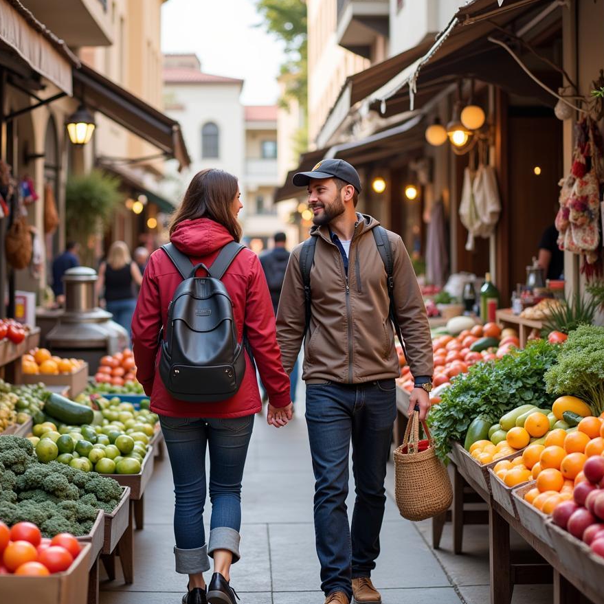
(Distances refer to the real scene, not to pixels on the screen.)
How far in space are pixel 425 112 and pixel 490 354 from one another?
25.8 ft

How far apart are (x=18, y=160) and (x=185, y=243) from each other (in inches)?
423

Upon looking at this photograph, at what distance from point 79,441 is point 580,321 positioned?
3686 mm

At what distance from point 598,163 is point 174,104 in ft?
182

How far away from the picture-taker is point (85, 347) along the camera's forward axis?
37.4 feet

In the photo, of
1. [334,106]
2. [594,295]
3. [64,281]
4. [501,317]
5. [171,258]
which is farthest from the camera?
[334,106]

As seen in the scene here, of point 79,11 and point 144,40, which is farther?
point 144,40

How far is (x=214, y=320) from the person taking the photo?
462cm

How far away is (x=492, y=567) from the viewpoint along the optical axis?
5.01m

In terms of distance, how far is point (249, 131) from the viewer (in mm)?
65635

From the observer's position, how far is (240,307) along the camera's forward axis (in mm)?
4856

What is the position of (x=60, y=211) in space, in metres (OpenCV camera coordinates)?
(-4.22, -1.58, 17.23)

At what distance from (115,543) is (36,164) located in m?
11.0

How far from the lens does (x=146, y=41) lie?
29.3 meters

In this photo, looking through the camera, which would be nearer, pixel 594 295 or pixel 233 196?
pixel 233 196

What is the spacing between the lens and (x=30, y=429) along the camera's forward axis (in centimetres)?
715

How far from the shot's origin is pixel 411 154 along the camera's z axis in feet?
59.1

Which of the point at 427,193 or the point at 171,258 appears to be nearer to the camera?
the point at 171,258

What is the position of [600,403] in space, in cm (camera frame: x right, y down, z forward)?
(161, 55, 538)

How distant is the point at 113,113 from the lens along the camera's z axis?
1308 centimetres

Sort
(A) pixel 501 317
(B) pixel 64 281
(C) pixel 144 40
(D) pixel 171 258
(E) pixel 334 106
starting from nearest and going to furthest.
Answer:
(D) pixel 171 258 < (A) pixel 501 317 < (B) pixel 64 281 < (E) pixel 334 106 < (C) pixel 144 40

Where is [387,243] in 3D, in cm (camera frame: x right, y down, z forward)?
(45, -30, 515)

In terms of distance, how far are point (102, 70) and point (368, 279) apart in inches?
738
